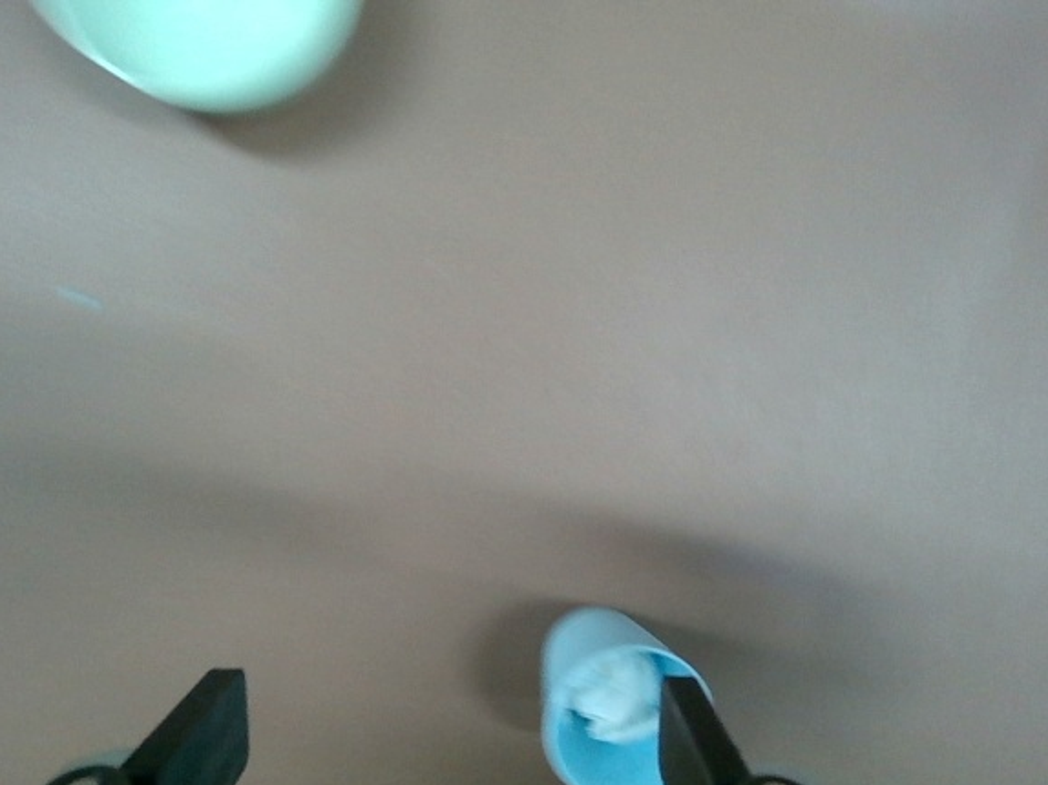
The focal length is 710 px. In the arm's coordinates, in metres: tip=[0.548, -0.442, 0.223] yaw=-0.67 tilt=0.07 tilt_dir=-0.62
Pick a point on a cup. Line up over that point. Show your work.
Cup: pixel (601, 732)
Where the gripper would land: (451, 527)
Error right in the picture ≈ 0.070 m
Error up in the picture ≈ -0.093 m
Picture right, in the arm's axes = (cos(yaw), sin(yaw)) = (cos(-0.67), sin(-0.67)) = (0.784, -0.621)
Picture up, in the arm's axes = (-sin(yaw), cos(yaw)) = (0.621, 0.784)
Move = error right × picture right + error up × picture up = 0.070 × (0.784, -0.621) + (-0.093) × (0.621, 0.784) = (-0.003, -0.116) m
New position = tip + move = (0.548, -0.442) + (-0.003, -0.116) = (0.545, -0.558) m
Length of the move = √((-0.003)² + (-0.116)²) = 0.116 m
Already lined up (within 0.02 m)? 0.116 ≥ 0.02, so no
